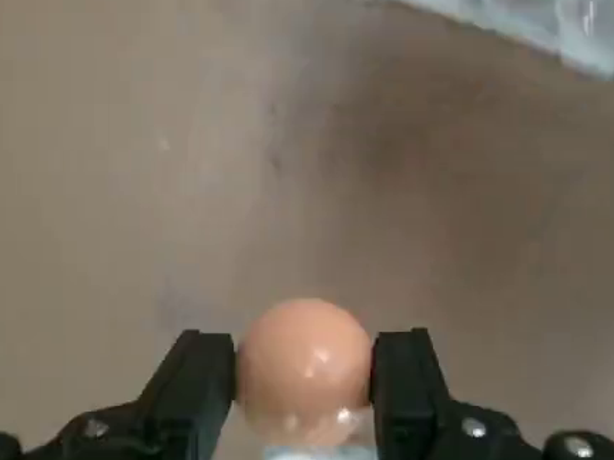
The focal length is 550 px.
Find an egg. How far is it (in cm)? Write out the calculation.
Pixel: (302, 372)
Edges: (304, 299), (304, 446)
Span in pixels = 446 − 299 = 147 px
Real span ≈ 3.3 cm
Depth = focal length × real span / span in pixels = 550 × 3.3 / 147 = 12.3 cm
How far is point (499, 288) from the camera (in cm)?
36.6
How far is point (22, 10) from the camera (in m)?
0.316
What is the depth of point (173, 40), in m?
0.324
